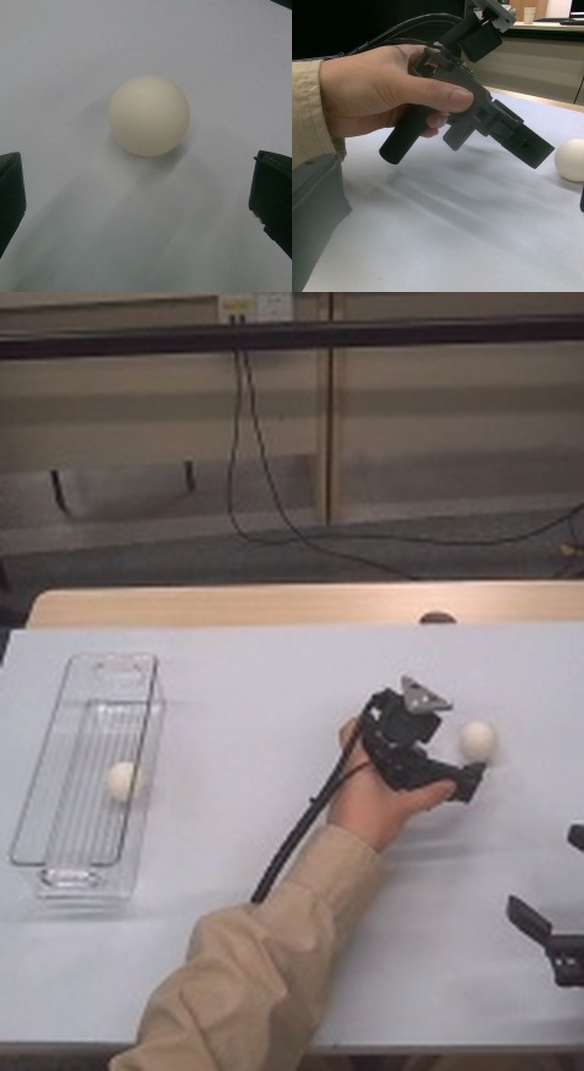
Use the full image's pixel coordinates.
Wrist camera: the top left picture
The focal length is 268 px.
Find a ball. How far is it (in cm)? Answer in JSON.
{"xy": [148, 113], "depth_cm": 11.5}
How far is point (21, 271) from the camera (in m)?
0.105
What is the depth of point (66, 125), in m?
0.149
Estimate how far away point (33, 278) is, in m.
0.104
